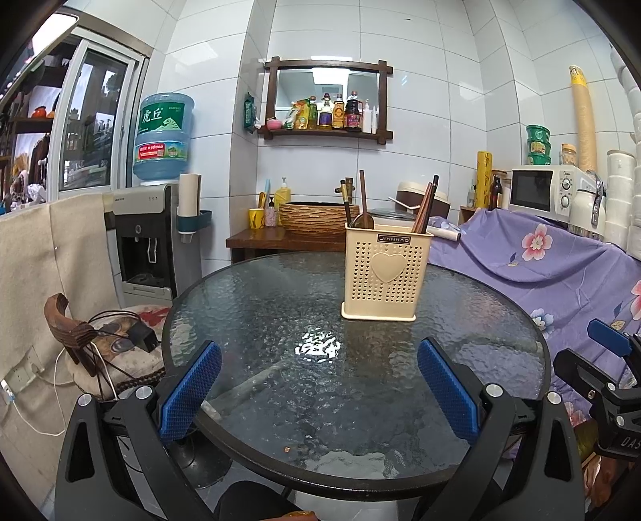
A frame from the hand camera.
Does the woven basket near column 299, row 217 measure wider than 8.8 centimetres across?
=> Yes.
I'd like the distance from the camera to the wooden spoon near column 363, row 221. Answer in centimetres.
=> 40.4
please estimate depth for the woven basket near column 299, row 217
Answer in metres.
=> 1.032
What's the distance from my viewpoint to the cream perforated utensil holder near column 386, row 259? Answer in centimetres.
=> 37.7
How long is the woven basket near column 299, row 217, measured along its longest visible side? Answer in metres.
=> 0.294
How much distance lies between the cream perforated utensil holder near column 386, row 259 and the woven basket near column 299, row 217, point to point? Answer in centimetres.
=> 71.3
